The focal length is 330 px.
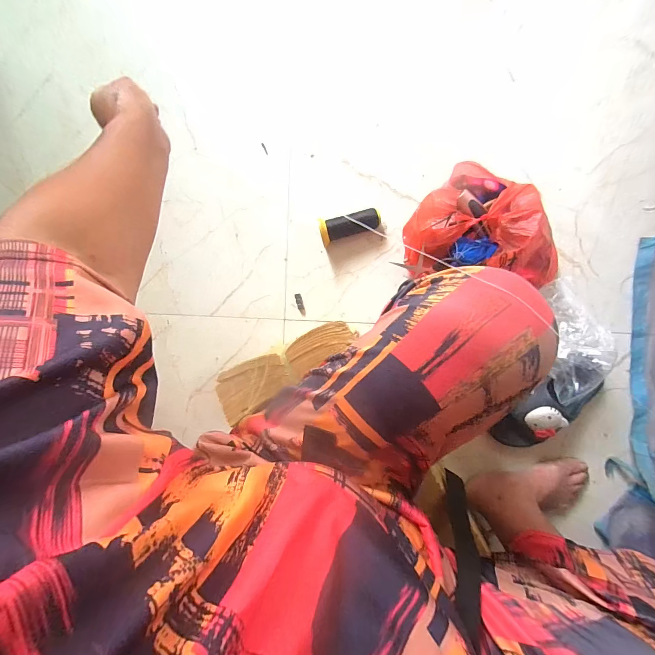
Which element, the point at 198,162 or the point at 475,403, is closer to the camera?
the point at 475,403

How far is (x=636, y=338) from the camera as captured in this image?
62.3 centimetres

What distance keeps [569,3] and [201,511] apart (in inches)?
38.61

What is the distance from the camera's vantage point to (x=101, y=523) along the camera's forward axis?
130 mm

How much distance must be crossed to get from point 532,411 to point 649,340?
269 millimetres

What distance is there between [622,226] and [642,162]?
0.12m

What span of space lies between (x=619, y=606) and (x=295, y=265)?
2.211ft

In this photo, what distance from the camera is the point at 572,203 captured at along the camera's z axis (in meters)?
0.64

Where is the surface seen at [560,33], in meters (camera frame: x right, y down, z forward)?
(0.440, -0.557, 0.620)

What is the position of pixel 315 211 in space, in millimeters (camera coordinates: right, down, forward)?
(-26, -251, 710)

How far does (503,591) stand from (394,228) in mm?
590

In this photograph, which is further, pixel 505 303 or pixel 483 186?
pixel 483 186

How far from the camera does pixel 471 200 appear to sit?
58.4 centimetres

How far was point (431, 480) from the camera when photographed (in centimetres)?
50.9

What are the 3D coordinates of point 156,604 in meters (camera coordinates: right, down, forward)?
(-0.061, 0.099, 0.117)

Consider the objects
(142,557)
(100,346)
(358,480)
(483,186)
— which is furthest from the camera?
(483,186)

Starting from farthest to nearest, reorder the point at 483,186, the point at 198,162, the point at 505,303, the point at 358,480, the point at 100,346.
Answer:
the point at 198,162
the point at 483,186
the point at 358,480
the point at 505,303
the point at 100,346

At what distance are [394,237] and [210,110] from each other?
1.730 feet

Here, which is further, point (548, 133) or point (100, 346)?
point (548, 133)

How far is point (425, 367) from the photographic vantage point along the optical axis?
25.1 centimetres

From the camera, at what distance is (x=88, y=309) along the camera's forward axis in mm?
182

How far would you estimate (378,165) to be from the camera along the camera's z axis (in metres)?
0.69

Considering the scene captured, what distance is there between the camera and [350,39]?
0.77m
